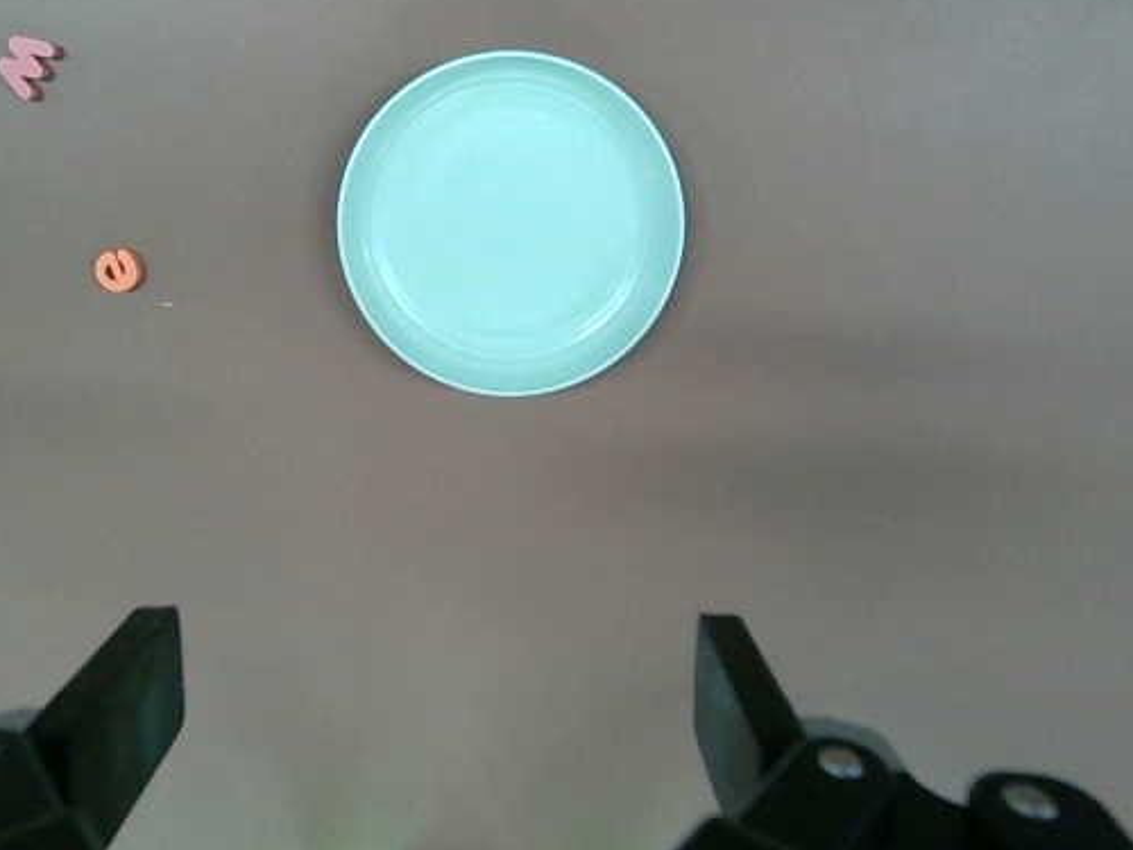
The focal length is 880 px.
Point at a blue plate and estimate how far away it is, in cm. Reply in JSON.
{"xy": [510, 202], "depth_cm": 51.8}
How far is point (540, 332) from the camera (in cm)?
53.7
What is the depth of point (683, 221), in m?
0.500
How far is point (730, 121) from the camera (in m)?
0.513
